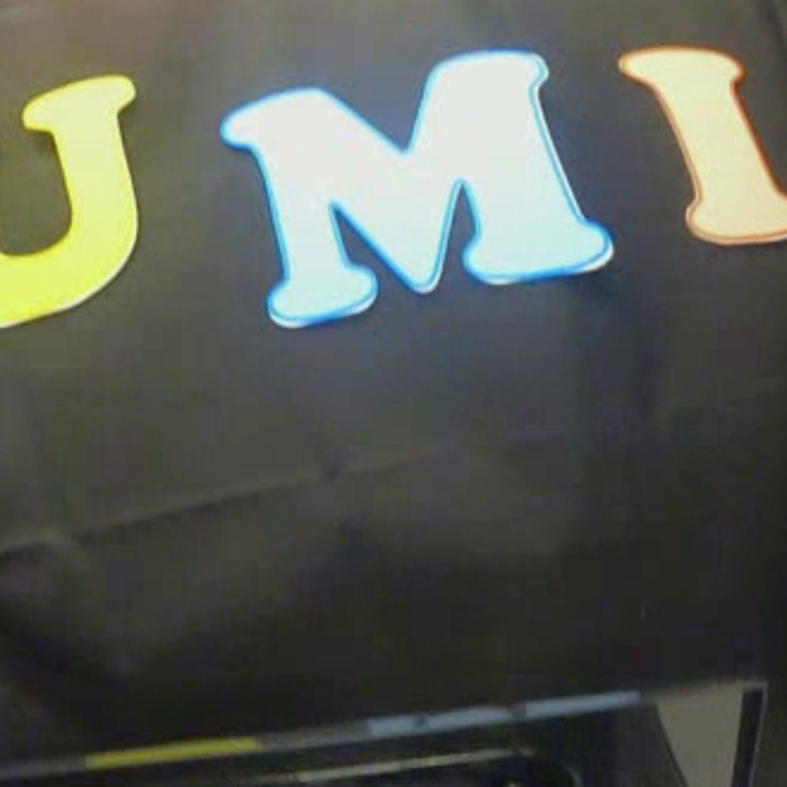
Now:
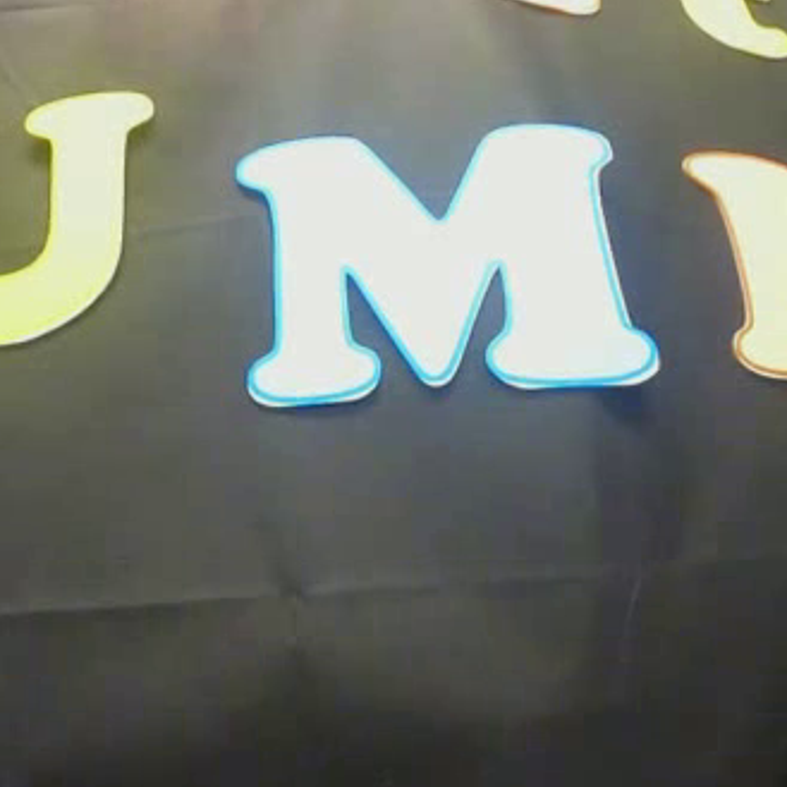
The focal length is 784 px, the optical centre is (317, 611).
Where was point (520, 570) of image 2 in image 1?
[523, 436]
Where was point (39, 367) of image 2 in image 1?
[89, 324]
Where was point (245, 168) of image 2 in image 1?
[228, 128]
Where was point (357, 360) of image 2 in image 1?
[355, 278]
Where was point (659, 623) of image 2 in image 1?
[650, 468]
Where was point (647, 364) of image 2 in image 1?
[603, 251]
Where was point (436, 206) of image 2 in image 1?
[400, 139]
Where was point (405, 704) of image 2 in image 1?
[446, 556]
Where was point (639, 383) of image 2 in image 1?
[599, 267]
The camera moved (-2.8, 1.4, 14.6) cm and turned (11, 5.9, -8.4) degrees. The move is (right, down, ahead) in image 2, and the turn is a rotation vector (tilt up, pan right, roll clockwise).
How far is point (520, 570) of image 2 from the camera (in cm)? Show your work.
Match in image 1: (523, 436)
Lens distortion: too large to triangulate
Estimated depth ≈ 64.2 cm
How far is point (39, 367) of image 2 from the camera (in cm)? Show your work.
Match in image 1: (89, 324)
Lens distortion: too large to triangulate
Estimated depth ≈ 63.9 cm
